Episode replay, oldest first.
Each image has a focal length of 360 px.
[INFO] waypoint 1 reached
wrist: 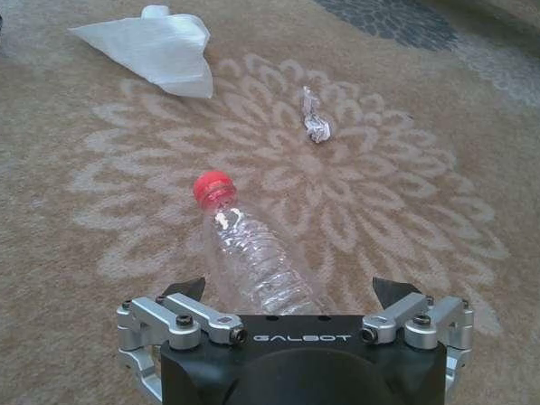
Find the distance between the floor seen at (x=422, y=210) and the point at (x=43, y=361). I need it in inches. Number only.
14

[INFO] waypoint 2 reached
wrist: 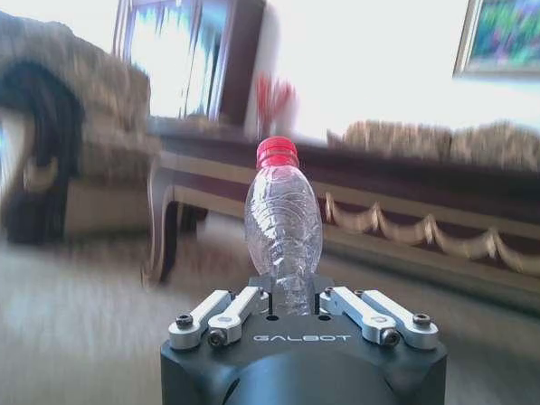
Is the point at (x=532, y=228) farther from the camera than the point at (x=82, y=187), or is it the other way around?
point at (x=82, y=187)

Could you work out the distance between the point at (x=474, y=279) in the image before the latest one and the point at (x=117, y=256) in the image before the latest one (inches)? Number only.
12

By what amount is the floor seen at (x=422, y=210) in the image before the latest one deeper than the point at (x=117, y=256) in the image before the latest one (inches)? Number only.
4

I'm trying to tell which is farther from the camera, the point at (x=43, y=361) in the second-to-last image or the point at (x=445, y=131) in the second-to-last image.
point at (x=445, y=131) in the second-to-last image

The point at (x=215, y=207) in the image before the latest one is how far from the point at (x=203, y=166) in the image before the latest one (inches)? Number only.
3

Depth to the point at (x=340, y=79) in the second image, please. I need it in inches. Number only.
107

